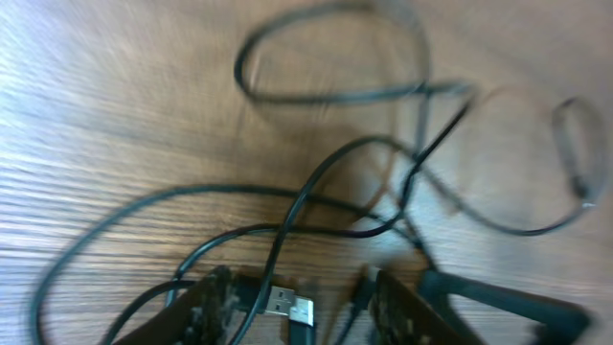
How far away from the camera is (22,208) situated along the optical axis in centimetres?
10.8

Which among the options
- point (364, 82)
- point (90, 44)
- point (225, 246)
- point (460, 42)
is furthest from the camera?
point (460, 42)

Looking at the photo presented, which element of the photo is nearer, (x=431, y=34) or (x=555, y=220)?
(x=431, y=34)

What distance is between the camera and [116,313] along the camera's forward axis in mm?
124

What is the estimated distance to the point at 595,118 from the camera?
0.908 ft

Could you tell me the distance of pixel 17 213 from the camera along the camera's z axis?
10.8cm

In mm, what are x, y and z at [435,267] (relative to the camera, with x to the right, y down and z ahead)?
(84, 62, 202)

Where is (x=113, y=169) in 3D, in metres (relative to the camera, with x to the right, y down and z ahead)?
(-0.075, -0.002, 0.119)

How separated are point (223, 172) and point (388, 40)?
114 millimetres

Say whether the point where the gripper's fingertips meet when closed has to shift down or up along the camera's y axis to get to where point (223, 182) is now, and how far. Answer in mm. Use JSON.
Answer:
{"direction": "up", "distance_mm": 30}

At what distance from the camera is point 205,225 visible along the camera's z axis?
13.6 cm

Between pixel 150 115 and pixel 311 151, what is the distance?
2.89 inches

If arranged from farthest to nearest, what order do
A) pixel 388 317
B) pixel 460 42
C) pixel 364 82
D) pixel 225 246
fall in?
1. pixel 460 42
2. pixel 364 82
3. pixel 225 246
4. pixel 388 317

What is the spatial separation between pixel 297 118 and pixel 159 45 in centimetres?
6.6

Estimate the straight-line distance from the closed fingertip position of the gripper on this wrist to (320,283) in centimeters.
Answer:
7.4

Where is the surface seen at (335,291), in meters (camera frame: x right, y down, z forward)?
(0.016, 0.064, 0.169)

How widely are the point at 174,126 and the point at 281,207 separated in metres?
0.060

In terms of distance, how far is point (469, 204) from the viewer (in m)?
0.211

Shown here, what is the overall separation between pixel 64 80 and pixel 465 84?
0.694ft

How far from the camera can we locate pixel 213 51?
132 millimetres

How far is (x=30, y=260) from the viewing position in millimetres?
110

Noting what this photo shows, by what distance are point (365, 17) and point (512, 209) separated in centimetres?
18.1

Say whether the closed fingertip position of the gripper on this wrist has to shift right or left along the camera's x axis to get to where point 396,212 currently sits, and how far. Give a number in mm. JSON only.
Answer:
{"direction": "right", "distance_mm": 53}

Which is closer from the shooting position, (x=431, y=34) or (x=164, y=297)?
(x=164, y=297)

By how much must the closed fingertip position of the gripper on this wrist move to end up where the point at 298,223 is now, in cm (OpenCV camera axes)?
(-0.3, -0.9, 6.1)

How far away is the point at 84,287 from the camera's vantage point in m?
0.118

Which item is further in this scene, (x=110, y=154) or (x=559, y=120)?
(x=559, y=120)
